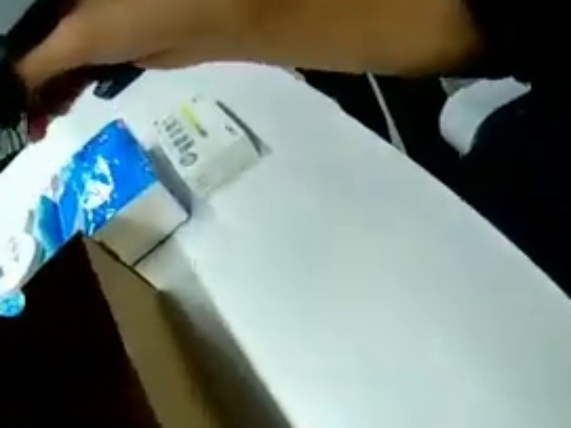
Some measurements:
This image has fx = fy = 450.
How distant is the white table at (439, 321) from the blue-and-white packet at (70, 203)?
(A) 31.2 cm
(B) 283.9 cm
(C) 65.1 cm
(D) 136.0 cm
A

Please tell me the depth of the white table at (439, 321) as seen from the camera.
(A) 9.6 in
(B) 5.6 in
A

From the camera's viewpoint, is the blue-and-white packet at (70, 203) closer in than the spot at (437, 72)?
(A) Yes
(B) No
B

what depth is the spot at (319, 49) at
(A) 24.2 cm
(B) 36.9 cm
A

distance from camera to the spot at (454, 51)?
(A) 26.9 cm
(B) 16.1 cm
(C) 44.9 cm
A

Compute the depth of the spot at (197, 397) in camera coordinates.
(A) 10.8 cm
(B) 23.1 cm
B

